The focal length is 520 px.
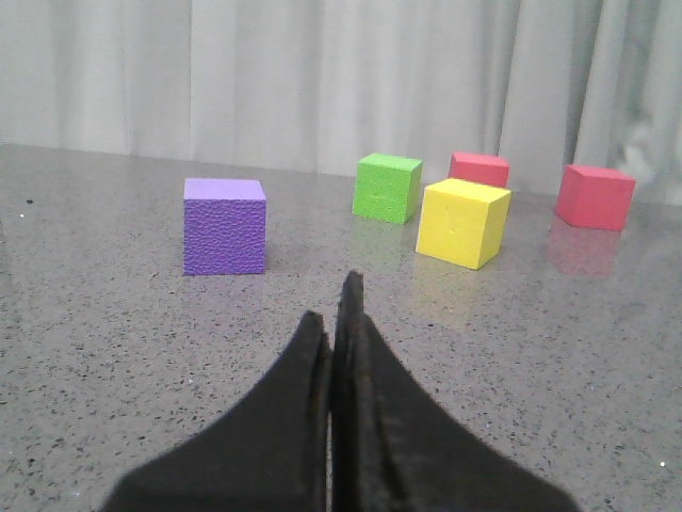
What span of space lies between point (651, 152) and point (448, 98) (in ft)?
0.990

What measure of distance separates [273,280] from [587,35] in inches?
22.52

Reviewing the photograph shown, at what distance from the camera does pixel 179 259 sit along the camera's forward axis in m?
0.423

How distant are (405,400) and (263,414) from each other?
0.069ft

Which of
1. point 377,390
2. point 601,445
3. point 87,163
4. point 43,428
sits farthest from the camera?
point 87,163

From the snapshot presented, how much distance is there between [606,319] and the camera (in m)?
0.390

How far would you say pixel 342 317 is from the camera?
4.59 inches

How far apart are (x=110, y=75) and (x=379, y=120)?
379mm

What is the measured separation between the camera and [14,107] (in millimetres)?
742

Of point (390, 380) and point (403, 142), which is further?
point (403, 142)

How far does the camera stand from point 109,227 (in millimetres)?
476

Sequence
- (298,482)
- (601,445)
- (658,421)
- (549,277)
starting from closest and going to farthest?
(298,482)
(601,445)
(658,421)
(549,277)

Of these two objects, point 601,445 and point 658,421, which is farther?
point 658,421

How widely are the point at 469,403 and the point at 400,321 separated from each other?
89 mm

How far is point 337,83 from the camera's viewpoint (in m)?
0.725

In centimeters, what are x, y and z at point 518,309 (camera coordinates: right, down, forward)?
(13.2, 5.8, 39.3)

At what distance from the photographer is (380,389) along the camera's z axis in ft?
0.262

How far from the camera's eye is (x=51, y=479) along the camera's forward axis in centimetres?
20.9

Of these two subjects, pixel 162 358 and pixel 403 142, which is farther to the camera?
pixel 403 142

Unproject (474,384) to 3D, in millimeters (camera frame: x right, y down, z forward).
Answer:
(75, 86, 296)

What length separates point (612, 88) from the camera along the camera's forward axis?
71.3cm

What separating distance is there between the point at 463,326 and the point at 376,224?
0.218m

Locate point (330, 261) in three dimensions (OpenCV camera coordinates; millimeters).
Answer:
(-9, 25, 447)
